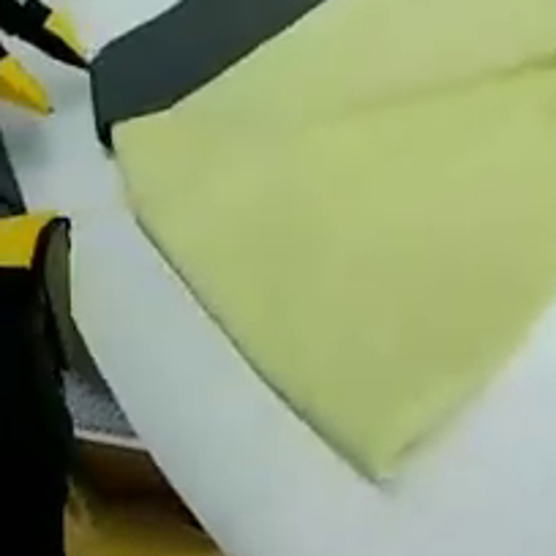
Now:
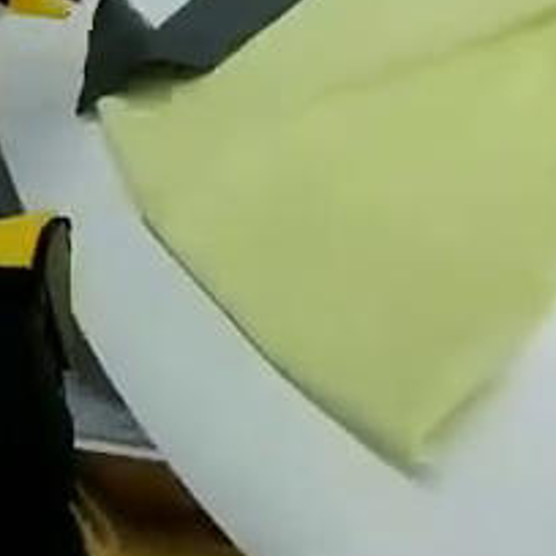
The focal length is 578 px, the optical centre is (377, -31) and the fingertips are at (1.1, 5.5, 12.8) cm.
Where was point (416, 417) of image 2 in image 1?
[389, 434]
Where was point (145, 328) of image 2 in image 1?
[137, 327]
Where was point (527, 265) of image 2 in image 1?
[502, 301]
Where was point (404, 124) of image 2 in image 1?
[397, 153]
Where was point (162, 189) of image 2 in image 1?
[159, 195]
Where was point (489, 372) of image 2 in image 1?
[460, 398]
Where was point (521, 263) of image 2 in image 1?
[497, 298]
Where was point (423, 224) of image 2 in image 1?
[408, 253]
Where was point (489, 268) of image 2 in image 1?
[467, 301]
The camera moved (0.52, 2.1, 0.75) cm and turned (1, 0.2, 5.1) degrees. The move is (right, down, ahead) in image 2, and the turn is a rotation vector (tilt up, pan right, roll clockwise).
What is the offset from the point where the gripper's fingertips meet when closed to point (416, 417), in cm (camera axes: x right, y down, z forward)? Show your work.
Same point in image 1: (389, 434)
Lens distortion: too large to triangulate
Estimated depth ~ 14.0 cm
Right of the camera ~ 1.2 cm
Down from the camera ~ 14.0 cm
Offset = (right, down, depth) - fingertips = (1.2, 14.0, 14.0) - (1.1, 5.5, 12.8) = (0.1, 8.5, 1.2) cm
Between the fingers? no
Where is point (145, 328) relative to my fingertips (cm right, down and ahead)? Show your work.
Same point in image 1: (137, 327)
Lens distortion: too large to triangulate
Estimated depth ~ 20.3 cm
Right of the camera ~ -10.2 cm
Down from the camera ~ 15.8 cm
Offset = (right, down, depth) - fingertips = (-10.2, 15.8, 20.3) - (1.1, 5.5, 12.8) = (-11.3, 10.3, 7.5) cm
Between the fingers? no
